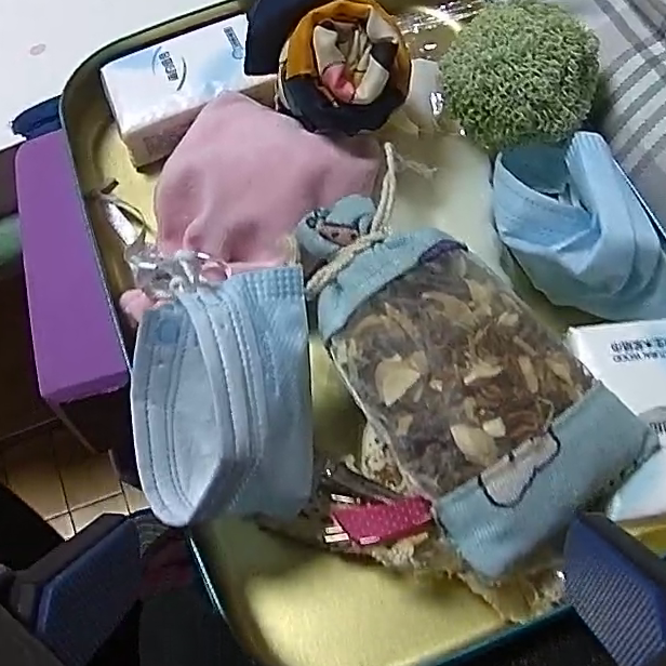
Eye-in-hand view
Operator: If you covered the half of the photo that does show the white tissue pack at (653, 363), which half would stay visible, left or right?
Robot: left
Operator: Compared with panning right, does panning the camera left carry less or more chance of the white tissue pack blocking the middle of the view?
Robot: less
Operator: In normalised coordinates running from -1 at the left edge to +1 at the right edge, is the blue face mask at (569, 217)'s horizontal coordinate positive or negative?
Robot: positive
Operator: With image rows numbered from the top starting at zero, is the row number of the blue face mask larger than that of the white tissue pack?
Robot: no
